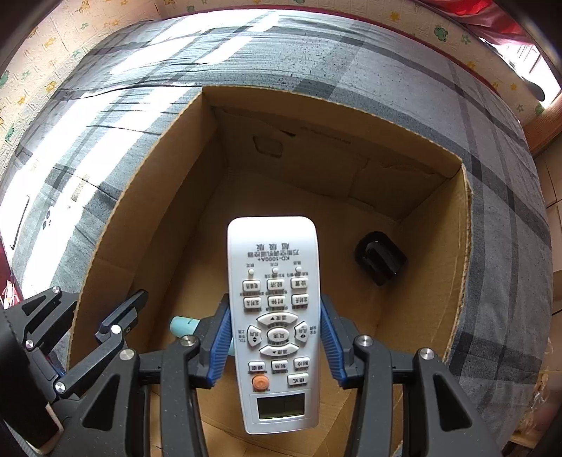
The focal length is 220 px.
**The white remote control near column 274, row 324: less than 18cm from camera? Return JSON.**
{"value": true}

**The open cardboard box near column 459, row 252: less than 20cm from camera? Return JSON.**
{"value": true}

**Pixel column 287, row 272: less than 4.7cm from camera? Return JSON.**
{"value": false}

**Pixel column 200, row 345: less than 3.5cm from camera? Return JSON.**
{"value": false}

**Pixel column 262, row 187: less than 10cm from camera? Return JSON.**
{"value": false}

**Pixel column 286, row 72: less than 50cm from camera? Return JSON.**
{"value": true}

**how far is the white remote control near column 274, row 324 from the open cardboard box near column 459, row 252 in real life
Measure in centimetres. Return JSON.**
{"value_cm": 11.5}

